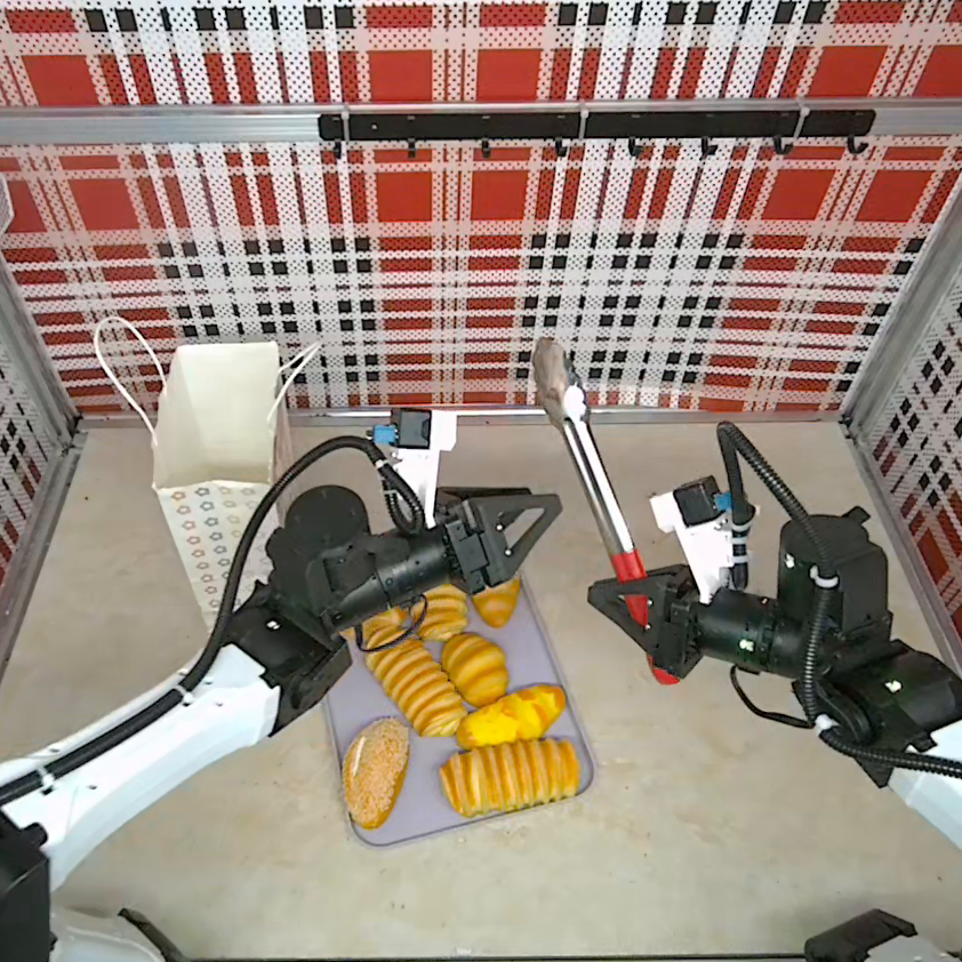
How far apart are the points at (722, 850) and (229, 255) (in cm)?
89.9
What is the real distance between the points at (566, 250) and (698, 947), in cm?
80.0
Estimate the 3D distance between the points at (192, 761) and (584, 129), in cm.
74.2
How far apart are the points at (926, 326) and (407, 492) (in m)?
0.85
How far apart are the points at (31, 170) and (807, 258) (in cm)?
95.6
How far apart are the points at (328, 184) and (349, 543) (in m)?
0.60
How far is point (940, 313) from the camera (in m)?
1.08
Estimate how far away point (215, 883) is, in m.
0.83
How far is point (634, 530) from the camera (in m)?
0.69
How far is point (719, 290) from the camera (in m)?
1.13
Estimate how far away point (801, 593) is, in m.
0.58
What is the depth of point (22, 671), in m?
0.98
